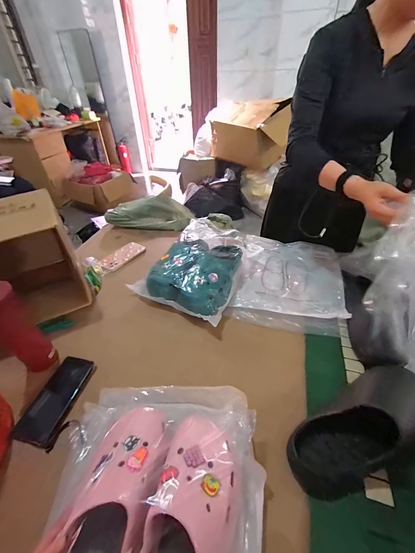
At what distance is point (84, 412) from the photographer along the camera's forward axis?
0.45 meters

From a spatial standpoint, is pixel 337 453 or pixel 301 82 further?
pixel 301 82

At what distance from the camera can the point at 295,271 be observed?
81.2cm

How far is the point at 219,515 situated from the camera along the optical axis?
30.9 cm

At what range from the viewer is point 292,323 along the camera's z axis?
63.9 cm

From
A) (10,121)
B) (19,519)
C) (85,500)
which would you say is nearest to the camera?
(85,500)

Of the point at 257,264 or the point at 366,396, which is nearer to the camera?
the point at 366,396

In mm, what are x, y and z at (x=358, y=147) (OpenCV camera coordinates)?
(461, -395, 747)

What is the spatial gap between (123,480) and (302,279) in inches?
26.24

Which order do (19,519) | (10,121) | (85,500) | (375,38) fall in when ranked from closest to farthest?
(85,500) → (19,519) → (375,38) → (10,121)

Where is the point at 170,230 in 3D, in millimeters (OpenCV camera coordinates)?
(-155, -192, 1030)

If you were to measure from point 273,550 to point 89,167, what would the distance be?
2849mm

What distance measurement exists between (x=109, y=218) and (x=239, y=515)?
38.67 inches

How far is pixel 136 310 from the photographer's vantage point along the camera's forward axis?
2.233ft

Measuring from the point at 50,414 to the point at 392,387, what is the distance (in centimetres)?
64.4

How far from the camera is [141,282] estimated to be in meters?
0.72

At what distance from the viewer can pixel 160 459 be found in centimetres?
34.1

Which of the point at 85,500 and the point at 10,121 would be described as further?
the point at 10,121

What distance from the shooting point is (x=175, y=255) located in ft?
2.28

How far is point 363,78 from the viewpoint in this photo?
0.65m

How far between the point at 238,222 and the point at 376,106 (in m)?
1.66

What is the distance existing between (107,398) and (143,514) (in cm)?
21.5

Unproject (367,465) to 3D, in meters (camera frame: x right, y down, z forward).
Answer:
(0.252, 0.298, 0.385)
